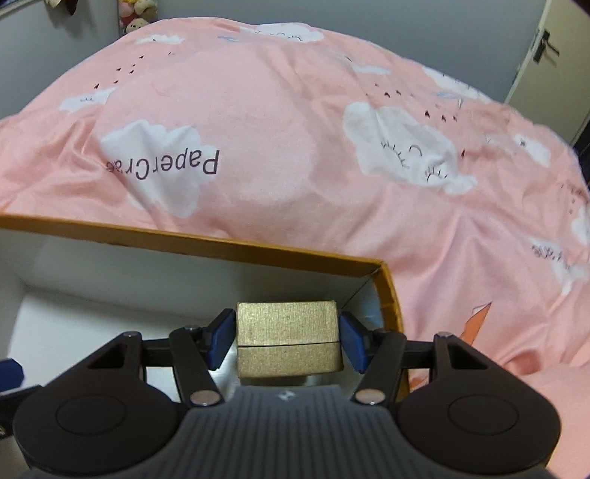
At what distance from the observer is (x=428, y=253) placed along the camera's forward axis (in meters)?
0.246

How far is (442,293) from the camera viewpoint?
20.9 centimetres

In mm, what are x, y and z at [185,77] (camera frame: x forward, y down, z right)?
(297, -210, -138)

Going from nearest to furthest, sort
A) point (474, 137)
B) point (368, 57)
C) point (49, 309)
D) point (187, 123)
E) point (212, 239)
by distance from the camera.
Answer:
point (212, 239), point (49, 309), point (187, 123), point (474, 137), point (368, 57)

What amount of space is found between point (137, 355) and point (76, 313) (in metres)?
0.185

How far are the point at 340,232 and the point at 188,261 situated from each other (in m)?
0.137

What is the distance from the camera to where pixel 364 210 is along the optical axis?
25.2 centimetres

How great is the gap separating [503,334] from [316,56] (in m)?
0.440

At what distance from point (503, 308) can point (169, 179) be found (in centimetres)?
34.5

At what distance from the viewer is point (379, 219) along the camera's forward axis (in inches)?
9.98

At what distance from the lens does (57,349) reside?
160mm

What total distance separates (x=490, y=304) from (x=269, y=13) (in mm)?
1772

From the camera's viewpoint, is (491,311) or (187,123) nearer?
(491,311)

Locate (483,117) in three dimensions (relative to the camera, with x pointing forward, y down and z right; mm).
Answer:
(549, -318, 483)

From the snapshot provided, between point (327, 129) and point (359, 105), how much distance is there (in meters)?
0.090

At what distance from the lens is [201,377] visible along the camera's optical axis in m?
0.062

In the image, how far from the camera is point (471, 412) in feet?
0.147

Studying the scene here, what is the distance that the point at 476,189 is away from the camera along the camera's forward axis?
343mm

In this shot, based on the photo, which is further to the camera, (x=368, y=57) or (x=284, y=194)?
(x=368, y=57)

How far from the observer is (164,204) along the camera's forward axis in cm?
26.7

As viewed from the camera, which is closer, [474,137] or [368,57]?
[474,137]

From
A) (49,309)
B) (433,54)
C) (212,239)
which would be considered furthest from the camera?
(433,54)

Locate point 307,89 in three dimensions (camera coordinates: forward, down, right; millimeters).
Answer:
(326, -194, 17)
